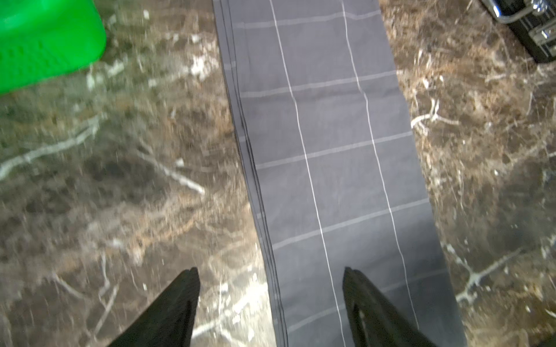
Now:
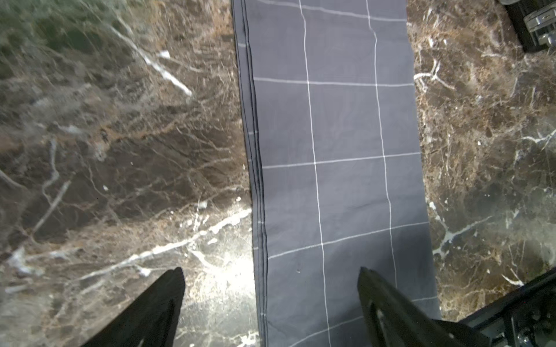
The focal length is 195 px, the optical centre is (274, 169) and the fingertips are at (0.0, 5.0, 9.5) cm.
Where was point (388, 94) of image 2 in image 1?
[387, 148]
